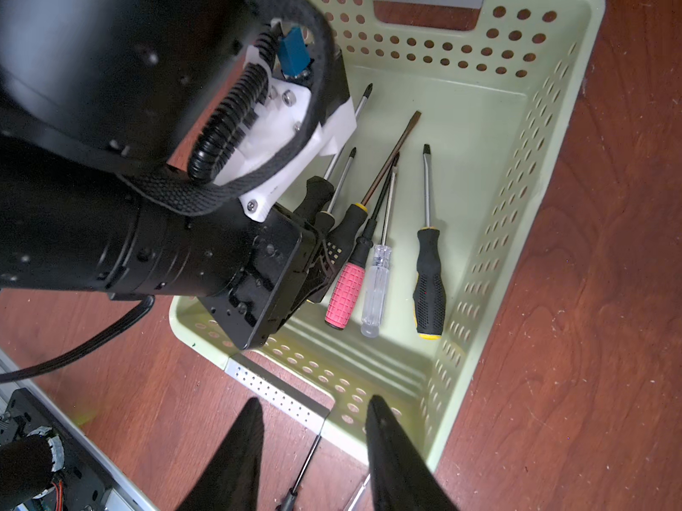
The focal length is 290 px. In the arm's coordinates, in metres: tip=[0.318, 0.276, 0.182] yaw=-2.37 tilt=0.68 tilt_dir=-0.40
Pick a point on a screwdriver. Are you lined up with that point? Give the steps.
Screwdriver: at (429, 295)
Spot straight below the gripper: (379, 344)
Offset right in the image ≈ 0.042 m
Offset up in the image ≈ 0.040 m
Image right, in the arm's axes = (cos(yaw), sin(yaw)) = (cos(-2.37), sin(-2.37)) = (-0.717, -0.697)
Image up, in the arm's axes = (-sin(yaw), cos(yaw)) = (0.697, -0.717)
Move = offset right * image right + offset up * image up = 0.042 * (-0.717, -0.697) + 0.040 * (0.697, -0.717) = (-0.002, -0.058) m
Target = tip + move = (0.318, 0.276) + (-0.002, -0.058) = (0.316, 0.218) m
Length of the move = sqrt((-0.002)^2 + (-0.058)^2) = 0.058 m
Lined up (within 0.02 m)? 0.058 >= 0.02, so no
